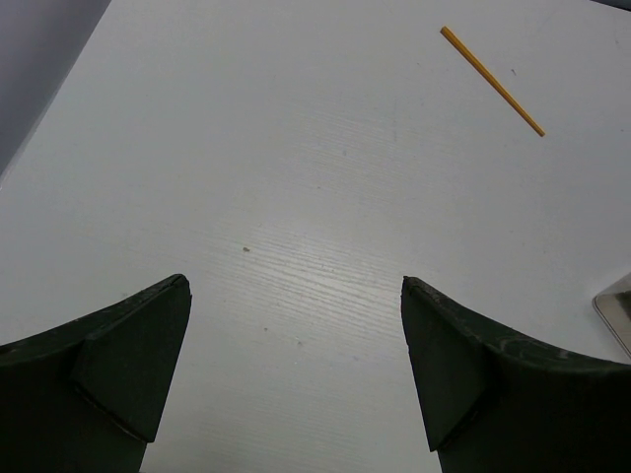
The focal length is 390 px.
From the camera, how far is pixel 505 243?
1.346ft

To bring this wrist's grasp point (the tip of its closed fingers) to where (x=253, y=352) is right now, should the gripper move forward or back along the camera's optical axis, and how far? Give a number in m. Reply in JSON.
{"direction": "forward", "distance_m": 0.204}

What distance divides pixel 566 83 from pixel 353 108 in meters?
0.286

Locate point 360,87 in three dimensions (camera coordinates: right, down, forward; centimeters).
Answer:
(6.2, -18.2, 45.7)

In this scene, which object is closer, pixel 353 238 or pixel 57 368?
pixel 57 368

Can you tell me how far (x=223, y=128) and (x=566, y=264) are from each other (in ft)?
1.305

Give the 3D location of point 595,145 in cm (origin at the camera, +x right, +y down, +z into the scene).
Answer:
(34.8, -11.5, 46.3)

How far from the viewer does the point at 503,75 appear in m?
0.484

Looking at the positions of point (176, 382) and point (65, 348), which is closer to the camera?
point (65, 348)

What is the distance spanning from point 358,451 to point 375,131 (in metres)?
0.327

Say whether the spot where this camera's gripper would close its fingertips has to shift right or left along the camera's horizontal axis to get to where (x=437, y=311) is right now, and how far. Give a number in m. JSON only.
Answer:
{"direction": "right", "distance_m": 0.040}

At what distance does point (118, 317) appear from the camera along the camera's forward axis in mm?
99

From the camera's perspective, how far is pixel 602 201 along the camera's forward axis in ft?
1.439

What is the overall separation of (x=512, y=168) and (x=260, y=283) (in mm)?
313

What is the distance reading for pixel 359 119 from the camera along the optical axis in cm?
44.3

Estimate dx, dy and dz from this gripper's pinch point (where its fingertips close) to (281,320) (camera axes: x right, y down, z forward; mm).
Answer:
(-20, 59, 215)

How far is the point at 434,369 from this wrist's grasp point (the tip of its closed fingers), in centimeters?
6.1

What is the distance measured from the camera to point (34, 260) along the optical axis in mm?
361

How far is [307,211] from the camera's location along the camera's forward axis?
1.316 ft

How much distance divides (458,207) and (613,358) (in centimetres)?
21.2

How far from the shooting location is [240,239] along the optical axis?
0.385 metres

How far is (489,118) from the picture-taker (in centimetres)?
46.1

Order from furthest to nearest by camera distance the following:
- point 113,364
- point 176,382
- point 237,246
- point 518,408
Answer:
1. point 237,246
2. point 176,382
3. point 113,364
4. point 518,408

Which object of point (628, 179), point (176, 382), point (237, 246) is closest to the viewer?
point (176, 382)

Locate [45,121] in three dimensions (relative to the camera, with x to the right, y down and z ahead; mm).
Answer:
(-279, -126, 407)

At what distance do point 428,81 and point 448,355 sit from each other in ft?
1.470

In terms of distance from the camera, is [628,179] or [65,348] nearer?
[65,348]
